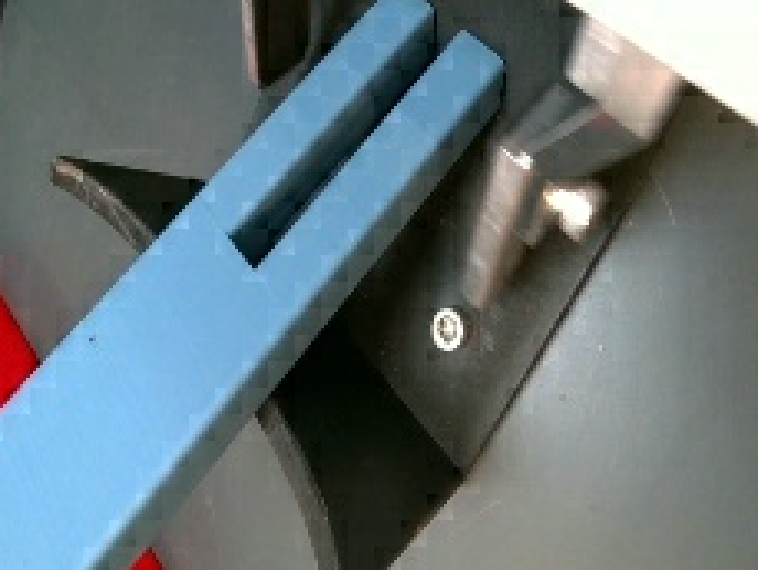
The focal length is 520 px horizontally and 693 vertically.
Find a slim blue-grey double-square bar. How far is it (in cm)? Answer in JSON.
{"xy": [54, 502], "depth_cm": 11.0}
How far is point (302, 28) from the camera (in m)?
0.17
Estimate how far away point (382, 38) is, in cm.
15.1
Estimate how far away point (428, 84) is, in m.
0.15
